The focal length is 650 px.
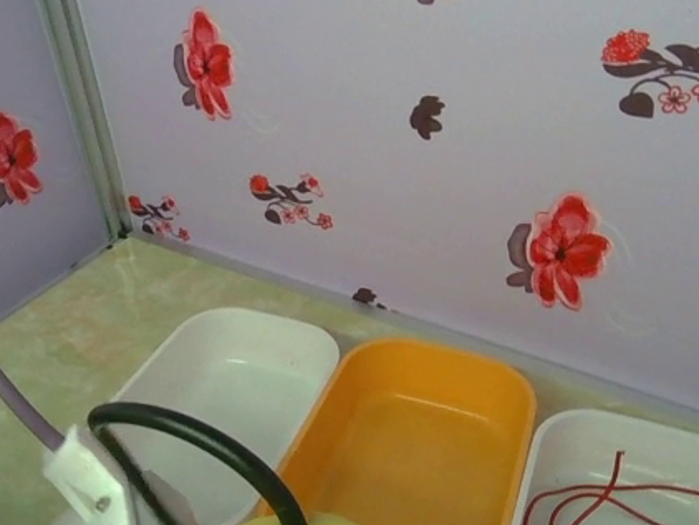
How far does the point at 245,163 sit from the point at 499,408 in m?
0.398

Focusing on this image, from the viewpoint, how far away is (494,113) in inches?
22.94

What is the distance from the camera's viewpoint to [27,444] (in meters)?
0.568

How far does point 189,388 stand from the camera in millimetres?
615

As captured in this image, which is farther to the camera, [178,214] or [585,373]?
[178,214]

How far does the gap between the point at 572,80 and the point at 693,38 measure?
0.278 ft

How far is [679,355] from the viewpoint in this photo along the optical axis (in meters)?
0.605

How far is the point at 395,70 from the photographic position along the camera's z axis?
0.609 m

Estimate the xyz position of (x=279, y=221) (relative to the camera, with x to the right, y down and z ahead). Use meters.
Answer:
(-0.086, -0.049, 0.775)

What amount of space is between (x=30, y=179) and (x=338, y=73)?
0.435 m

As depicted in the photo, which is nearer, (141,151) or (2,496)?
(2,496)

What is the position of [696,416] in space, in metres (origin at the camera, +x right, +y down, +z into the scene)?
(0.314, 0.141, 0.608)

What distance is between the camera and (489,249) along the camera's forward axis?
65.1cm

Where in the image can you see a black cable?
(199,439)

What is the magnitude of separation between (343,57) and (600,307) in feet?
1.105

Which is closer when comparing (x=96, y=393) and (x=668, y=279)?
(x=668, y=279)

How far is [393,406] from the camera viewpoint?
0.598 m

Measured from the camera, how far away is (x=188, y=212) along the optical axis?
854mm
